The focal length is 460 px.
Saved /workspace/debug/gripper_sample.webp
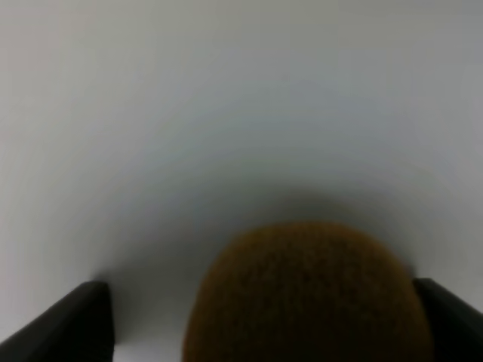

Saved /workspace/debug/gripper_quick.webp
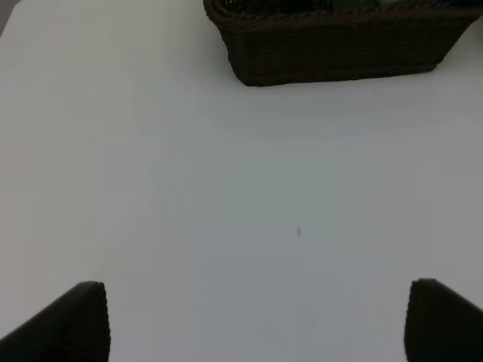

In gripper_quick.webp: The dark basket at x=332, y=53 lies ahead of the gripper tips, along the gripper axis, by 39.4 cm.
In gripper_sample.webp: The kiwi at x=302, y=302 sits 9.8 cm from the camera.
